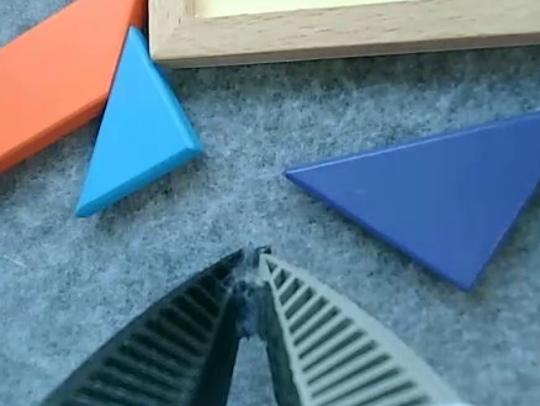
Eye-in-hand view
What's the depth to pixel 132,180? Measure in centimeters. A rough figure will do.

approx. 13 centimeters

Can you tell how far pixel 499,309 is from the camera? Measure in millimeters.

approx. 125 millimeters

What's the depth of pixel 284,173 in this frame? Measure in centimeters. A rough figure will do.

approx. 13 centimeters

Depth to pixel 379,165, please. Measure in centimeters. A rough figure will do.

approx. 12 centimeters

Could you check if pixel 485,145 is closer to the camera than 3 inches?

no

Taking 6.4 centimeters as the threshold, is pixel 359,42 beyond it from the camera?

yes

